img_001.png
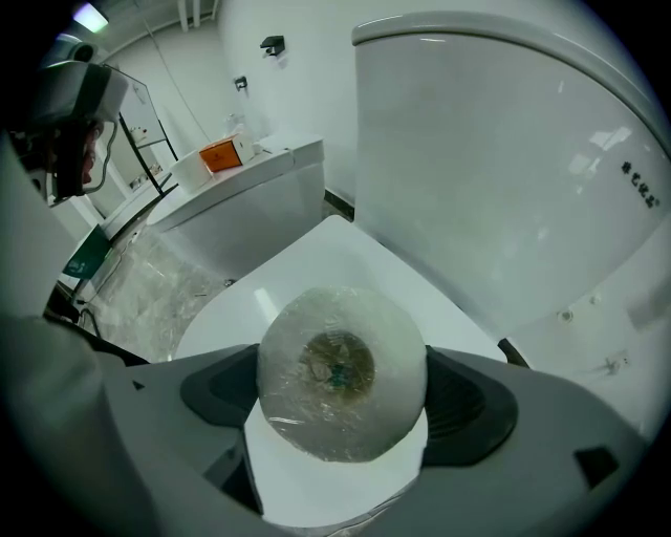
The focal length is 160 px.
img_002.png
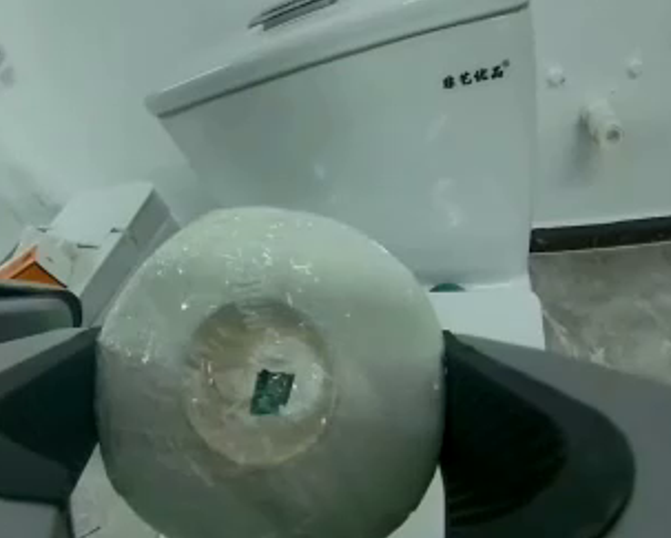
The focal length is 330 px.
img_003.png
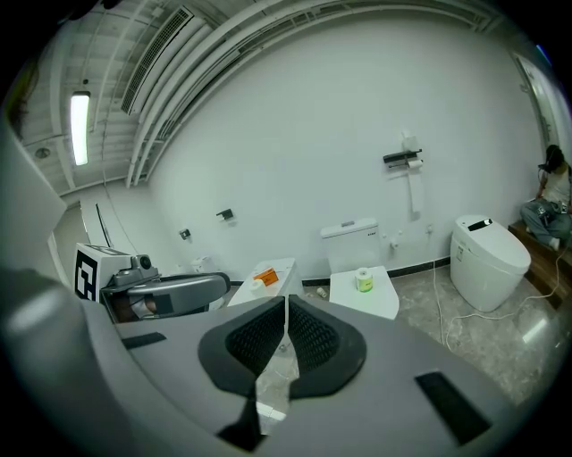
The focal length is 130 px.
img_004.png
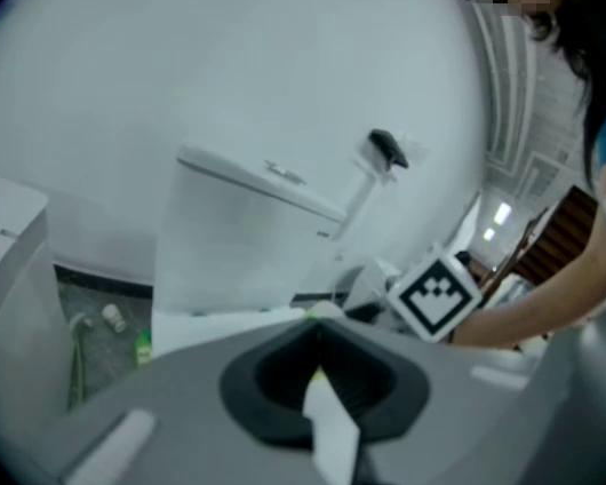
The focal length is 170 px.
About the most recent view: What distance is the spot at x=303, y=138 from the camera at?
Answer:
0.575 meters.
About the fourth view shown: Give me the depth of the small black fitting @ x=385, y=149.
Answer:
0.733 meters.
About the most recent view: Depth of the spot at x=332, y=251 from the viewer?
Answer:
1.041 meters.
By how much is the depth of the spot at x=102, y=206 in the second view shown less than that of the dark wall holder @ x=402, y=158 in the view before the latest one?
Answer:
0.109 meters.
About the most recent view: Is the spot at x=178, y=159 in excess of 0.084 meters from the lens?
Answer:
Yes.
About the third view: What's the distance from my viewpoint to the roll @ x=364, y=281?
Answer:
0.619 meters.
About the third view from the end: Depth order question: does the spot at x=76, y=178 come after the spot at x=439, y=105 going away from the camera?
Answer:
Yes.
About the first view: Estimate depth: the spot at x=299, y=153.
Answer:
0.429 meters.
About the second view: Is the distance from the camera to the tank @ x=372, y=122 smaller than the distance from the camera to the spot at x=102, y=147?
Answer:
Yes.
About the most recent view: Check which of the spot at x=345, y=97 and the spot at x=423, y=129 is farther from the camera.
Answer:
The spot at x=423, y=129.
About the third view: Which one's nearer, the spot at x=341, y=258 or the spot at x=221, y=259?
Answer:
The spot at x=341, y=258.
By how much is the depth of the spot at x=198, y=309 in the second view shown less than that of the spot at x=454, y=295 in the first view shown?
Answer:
0.135 meters.
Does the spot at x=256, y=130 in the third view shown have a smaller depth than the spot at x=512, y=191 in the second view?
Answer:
No.
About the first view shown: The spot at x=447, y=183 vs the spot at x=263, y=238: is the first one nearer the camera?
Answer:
Yes.
